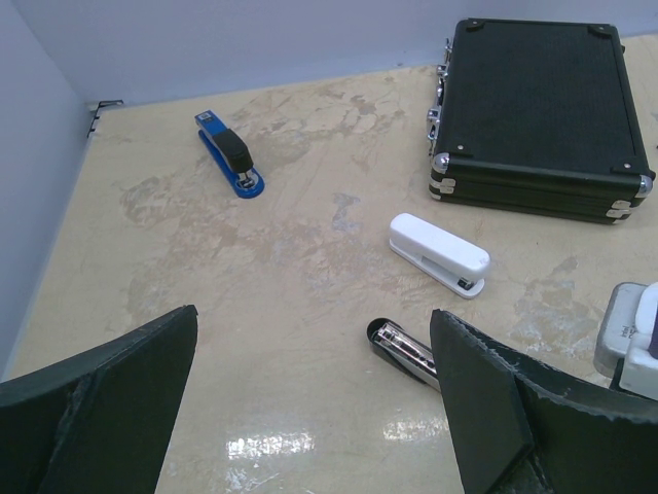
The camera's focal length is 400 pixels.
Give an estimate of the overall length of the white stapler located at (450, 259).
A. 20 cm
B. 5 cm
C. 10 cm
C
